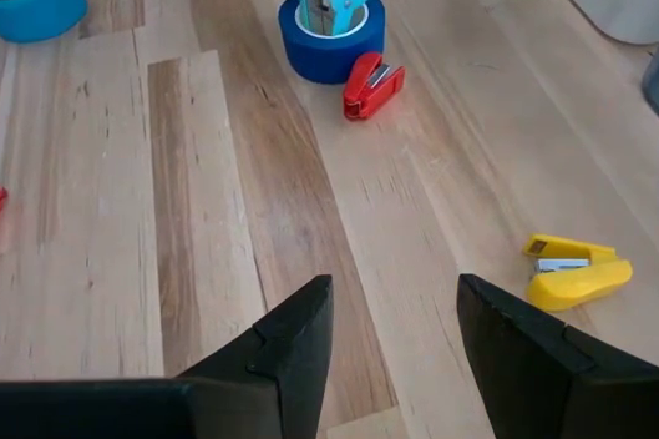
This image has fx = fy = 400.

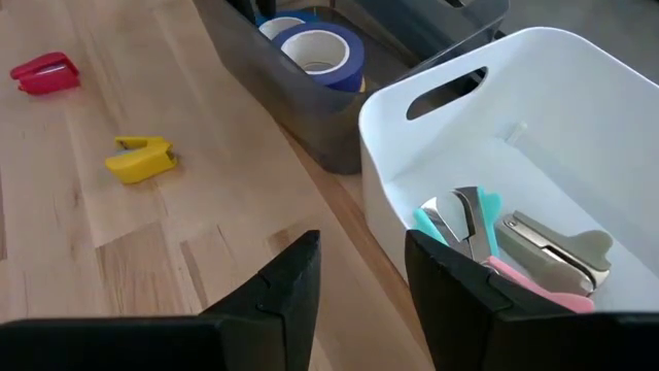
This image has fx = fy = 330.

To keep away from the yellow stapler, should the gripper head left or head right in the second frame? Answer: right
